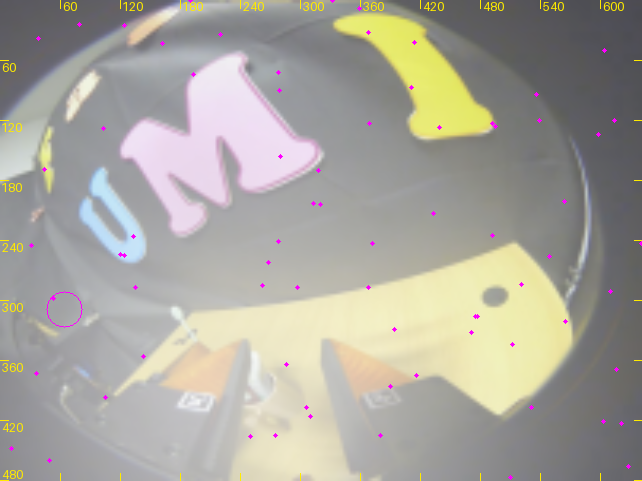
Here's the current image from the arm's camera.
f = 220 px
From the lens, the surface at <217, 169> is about 12.0 in away.
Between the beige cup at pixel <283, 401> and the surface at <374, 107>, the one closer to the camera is the beige cup at pixel <283, 401>.
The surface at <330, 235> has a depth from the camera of 14.7 in.
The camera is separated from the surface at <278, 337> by 17.0 in.
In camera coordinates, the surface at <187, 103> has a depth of 9.2 in.
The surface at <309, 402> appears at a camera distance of 9.6 in.
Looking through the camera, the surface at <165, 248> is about 16.8 in away.
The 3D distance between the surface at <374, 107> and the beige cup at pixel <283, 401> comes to 18.6 in.
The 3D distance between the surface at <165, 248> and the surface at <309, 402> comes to 19.4 in.
